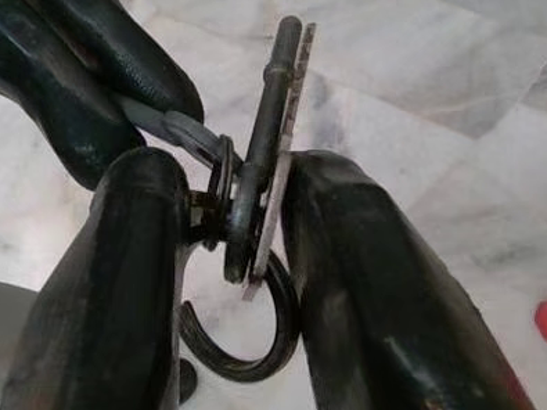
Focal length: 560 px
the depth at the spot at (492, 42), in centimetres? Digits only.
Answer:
115
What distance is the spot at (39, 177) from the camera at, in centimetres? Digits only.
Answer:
100
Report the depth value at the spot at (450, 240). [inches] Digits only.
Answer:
38
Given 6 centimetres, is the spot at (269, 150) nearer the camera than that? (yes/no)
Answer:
no
